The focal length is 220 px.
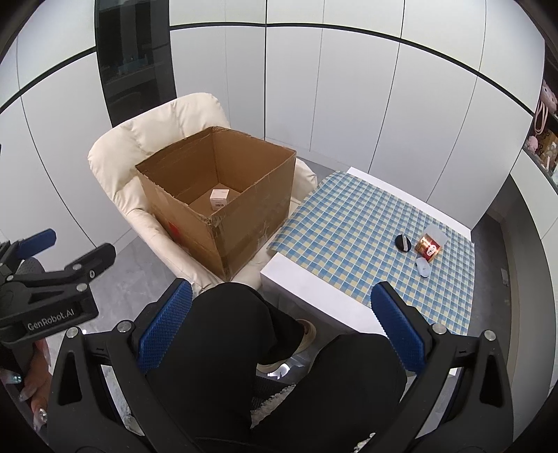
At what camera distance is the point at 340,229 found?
1.807 ft

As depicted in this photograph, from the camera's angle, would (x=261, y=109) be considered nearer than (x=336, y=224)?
No

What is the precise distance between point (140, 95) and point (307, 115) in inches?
41.90

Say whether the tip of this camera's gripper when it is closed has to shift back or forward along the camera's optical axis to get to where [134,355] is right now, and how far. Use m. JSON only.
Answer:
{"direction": "back", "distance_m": 0.077}

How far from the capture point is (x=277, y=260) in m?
0.48

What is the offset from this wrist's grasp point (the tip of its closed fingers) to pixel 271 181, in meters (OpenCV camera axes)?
(-0.020, -0.116, 0.300)

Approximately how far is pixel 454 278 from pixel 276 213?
0.54 meters

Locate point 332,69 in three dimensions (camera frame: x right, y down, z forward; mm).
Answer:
(314, -916, 1038)

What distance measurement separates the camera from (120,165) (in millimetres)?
457

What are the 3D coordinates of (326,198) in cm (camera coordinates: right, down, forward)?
(13.8, -6.8, 63.2)

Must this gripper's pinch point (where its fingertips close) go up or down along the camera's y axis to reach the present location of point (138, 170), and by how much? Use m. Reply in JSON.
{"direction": "up", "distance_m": 0.157}

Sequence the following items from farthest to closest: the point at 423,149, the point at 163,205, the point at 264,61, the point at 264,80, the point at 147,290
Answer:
the point at 264,80 > the point at 264,61 > the point at 423,149 > the point at 147,290 > the point at 163,205

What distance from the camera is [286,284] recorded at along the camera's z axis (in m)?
0.44

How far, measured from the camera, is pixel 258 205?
431 millimetres

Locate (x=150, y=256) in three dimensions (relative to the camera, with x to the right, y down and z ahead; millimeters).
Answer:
(-678, 189, 970)

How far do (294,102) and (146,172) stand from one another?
3.963ft

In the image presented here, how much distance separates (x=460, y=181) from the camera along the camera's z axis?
0.97 meters

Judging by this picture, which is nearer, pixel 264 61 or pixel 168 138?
pixel 168 138

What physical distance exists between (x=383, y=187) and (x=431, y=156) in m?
0.69

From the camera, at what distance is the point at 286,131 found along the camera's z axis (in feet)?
5.07

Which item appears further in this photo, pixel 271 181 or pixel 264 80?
pixel 264 80

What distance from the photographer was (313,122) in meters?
1.37

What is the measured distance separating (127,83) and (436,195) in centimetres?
181.4

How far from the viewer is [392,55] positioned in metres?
0.78

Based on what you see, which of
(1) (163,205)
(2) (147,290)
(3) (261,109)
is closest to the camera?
(1) (163,205)

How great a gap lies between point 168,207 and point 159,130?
13.59 inches

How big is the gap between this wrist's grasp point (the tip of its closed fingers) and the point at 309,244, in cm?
39.2
